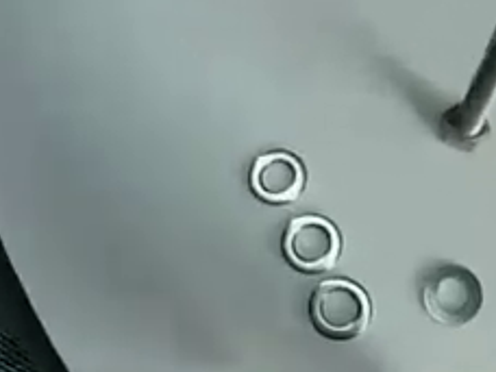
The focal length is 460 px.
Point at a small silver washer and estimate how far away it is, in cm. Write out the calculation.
Location: (333, 288)
Edges: (310, 308), (370, 308)
Size in the image = 370 - 310 = 60 px
Physical size: about 1.8 cm
Depth = focal length * physical size / size in the image = 460 * 1.8 / 60 = 13.8 cm
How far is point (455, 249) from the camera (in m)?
0.138
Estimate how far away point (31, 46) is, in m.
0.178
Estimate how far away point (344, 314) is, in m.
0.133
